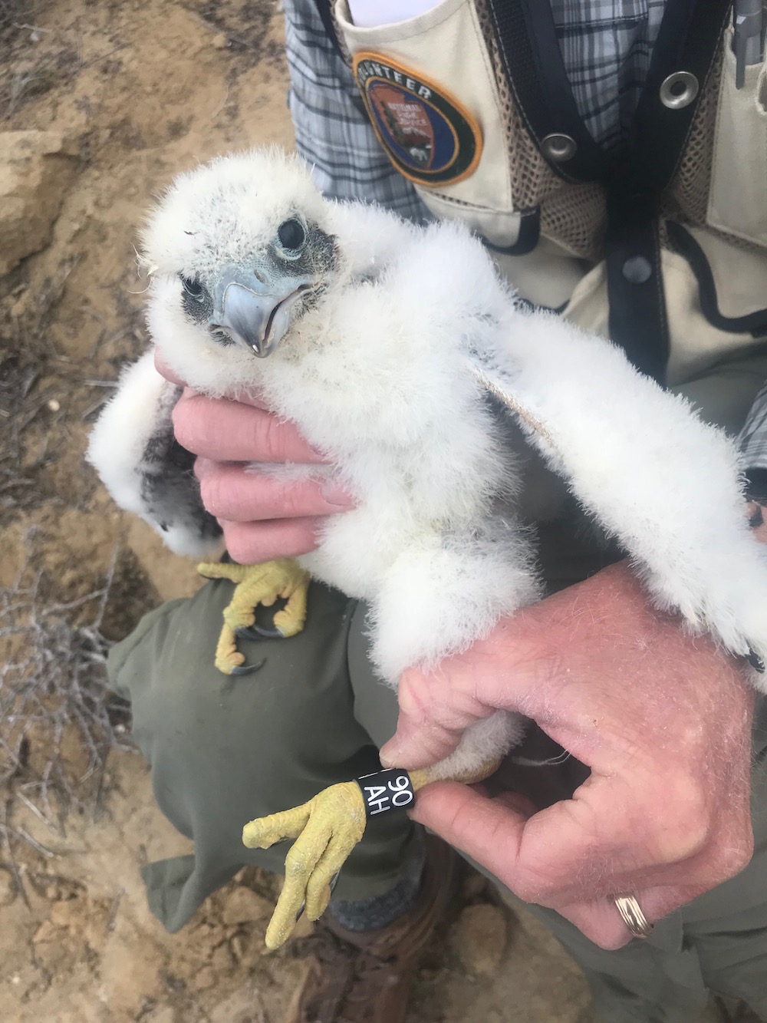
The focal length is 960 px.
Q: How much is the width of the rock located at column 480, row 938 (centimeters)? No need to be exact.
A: 3 centimeters
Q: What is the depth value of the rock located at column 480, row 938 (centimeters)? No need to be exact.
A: 45 centimeters
